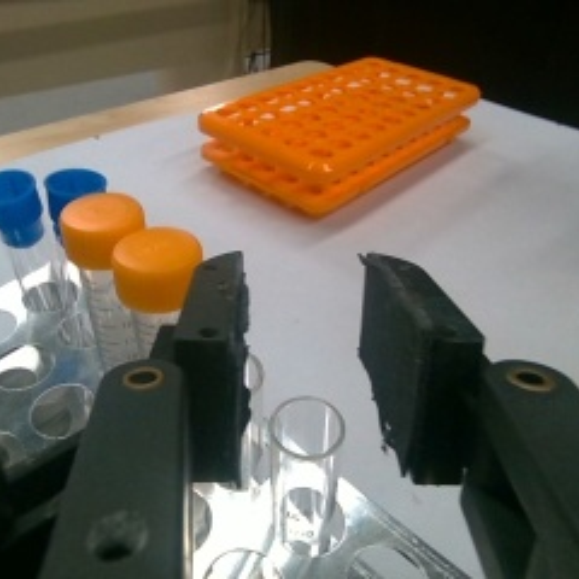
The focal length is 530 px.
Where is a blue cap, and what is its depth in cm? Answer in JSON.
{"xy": [8, 189], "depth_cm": 15.2}
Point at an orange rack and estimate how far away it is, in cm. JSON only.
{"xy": [317, 138], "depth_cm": 38.3}
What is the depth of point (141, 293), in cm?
10.7
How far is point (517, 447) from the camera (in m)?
0.062
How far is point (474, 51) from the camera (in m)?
1.172
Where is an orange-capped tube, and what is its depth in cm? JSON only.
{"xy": [155, 256], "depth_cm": 10.8}
